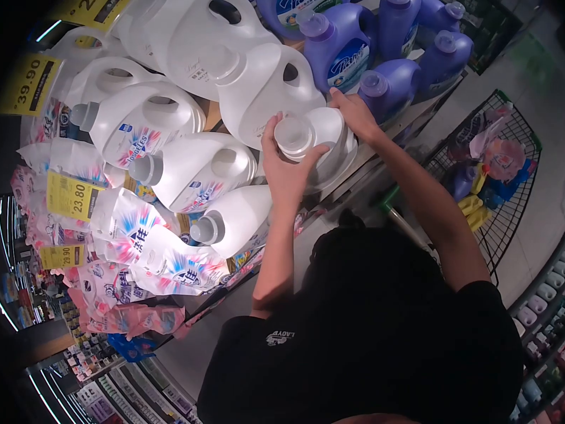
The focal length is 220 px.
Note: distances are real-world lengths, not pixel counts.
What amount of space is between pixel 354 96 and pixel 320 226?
1.101 meters

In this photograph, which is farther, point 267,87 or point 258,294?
point 258,294

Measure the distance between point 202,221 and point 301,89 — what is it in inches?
13.70

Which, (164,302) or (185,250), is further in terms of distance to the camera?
(164,302)

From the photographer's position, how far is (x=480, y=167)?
60.9 centimetres

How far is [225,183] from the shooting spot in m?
0.521

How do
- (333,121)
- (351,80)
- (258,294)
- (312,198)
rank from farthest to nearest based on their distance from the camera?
(312,198), (351,80), (258,294), (333,121)

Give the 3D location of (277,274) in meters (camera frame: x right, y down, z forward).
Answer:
(-0.011, 0.120, 0.406)

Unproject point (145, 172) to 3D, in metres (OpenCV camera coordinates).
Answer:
(-0.270, -0.081, 0.359)

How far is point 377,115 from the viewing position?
43.1cm

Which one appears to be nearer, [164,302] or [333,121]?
[333,121]

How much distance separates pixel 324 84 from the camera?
0.449 meters

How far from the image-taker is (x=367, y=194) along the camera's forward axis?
139.6 centimetres

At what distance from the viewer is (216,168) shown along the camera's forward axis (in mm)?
512

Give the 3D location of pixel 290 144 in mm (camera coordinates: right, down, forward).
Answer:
(12, -107, 334)

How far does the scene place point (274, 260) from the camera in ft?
1.316

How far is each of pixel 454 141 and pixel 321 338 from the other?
1630mm

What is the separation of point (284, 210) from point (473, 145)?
0.712 meters

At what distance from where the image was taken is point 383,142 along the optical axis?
0.347 metres

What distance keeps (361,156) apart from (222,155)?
1.314ft

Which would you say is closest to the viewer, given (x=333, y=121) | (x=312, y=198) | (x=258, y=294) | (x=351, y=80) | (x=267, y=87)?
(x=267, y=87)

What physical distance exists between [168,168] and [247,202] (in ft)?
0.618

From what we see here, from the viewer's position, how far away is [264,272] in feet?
1.349
